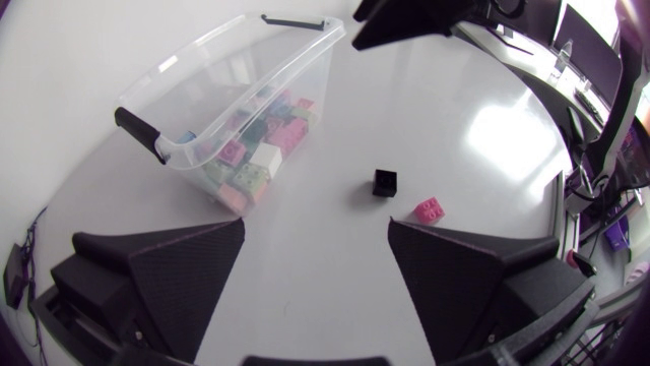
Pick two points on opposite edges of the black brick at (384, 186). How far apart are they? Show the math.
True size ~ 3.9 cm
Edges: (383, 198), (387, 170)
Size in pixels = sqrt((387 - 383)**2 + (198 - 170)**2) = 28 px
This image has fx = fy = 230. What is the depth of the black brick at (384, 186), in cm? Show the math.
Depth = focal length * true size / size in pixels = 230 * 3.9 / 28 = 32.0 cm
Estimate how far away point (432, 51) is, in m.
0.603
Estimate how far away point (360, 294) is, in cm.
24.1
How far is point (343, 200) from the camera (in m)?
0.314
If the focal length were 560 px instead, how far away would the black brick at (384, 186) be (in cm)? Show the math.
Depth = focal length * true size / size in pixels = 560 * 3.9 / 28 = 78.0 cm
